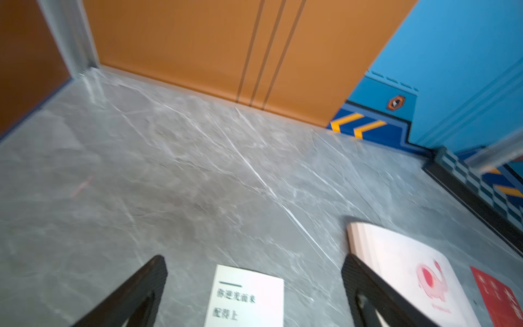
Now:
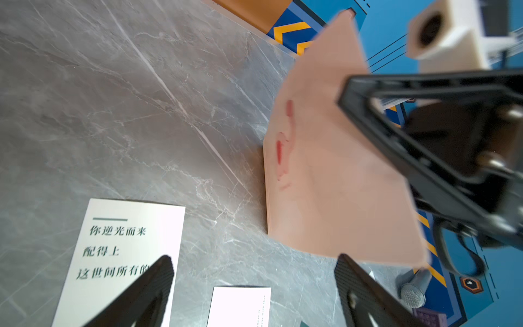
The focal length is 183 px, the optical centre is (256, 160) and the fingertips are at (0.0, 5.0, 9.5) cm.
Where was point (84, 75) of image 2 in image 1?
[215, 177]
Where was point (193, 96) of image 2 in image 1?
[279, 182]
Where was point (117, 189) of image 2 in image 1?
[234, 258]
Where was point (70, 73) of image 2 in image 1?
[208, 176]
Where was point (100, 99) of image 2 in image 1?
[223, 190]
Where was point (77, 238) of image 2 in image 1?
[209, 298]
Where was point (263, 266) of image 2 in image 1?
out of view
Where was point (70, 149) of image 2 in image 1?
[207, 226]
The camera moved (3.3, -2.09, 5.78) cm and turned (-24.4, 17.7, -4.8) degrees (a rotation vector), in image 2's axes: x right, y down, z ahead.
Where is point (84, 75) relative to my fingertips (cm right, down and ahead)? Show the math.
Same point in image 1: (215, 177)
Lens distortion: small
Corrected for the turn = (215, 177) rotated by (24.4, -17.7, 4.8) degrees = (145, 86)
Parallax in x = 145 − 84 = 61 px
Pixels from centre = 145 − 256 = -111 px
Depth = (focal length × move right − pixels from centre × move ahead) ÷ parallax = (183 × 3.3 − (-111) × 5.78) ÷ 61 = (603.9 − (-641.58)) ÷ 61 = 1245.48 ÷ 61 = 20.4 cm
Right of the camera ≈ -19.1 cm
Down from the camera ≈ -8.9 cm
Offset = (right, down, depth) − fingertips = (-19.1, -8.9, 20.4) − (0.0, 5.0, 9.5) = (-19.1, -13.9, 10.9) cm
Between the fingers? no
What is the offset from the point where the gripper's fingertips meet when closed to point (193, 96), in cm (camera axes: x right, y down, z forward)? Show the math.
Same point in image 1: (279, 182)
Lens distortion: small
Corrected for the turn = (279, 182) rotated by (24.4, -17.7, 4.8) degrees = (222, 101)
Parallax in x = 222 − 193 = 29 px
Pixels from centre = 222 − 256 = -34 px
Depth = (focal length × move right − pixels from centre × move ahead) ÷ parallax = (183 × 3.3 − (-34) × 5.78) ÷ 29 = (603.9 − (-196.52)) ÷ 29 = 800.42 ÷ 29 = 27.6 cm
Right of the camera ≈ -9.3 cm
Down from the camera ≈ -9.1 cm
Offset = (right, down, depth) − fingertips = (-9.3, -9.1, 27.6) − (0.0, 5.0, 9.5) = (-9.3, -14.1, 18.1) cm
Between the fingers? no
